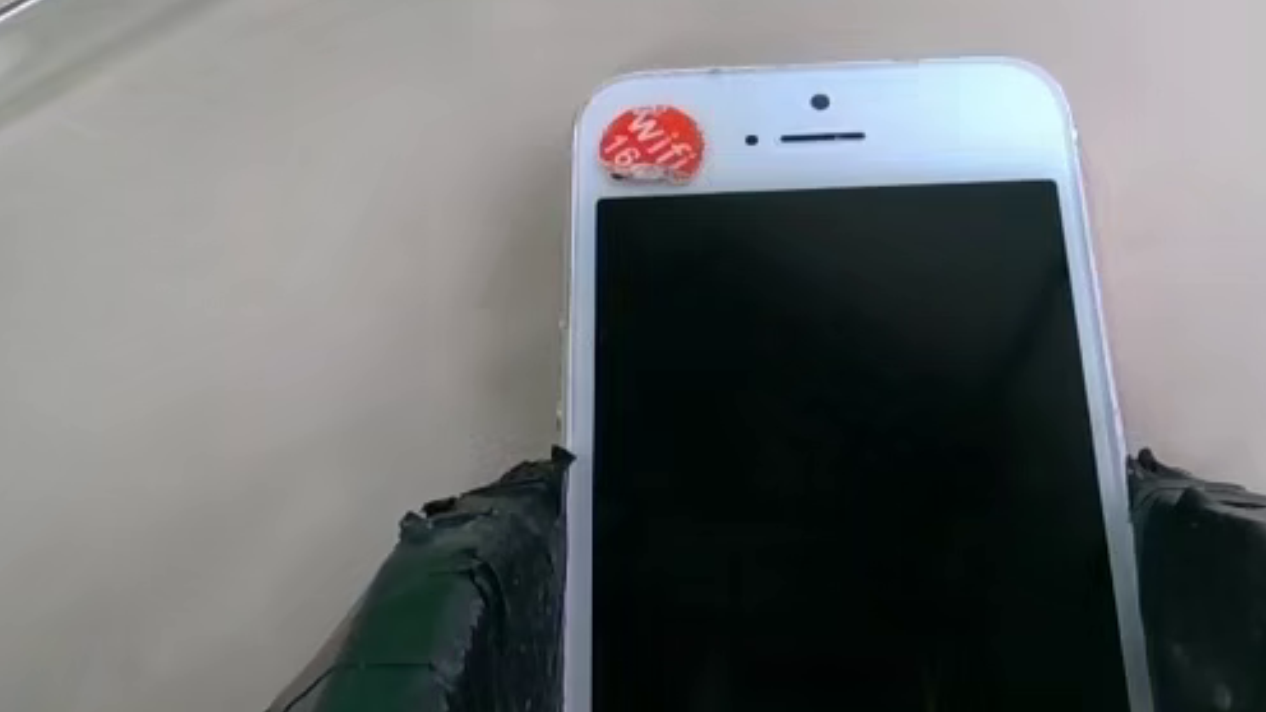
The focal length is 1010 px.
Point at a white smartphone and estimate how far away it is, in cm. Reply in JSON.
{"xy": [830, 588], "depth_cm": 9.5}
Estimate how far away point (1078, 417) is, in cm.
10.0
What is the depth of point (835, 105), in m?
0.115
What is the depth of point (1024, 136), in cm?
11.2
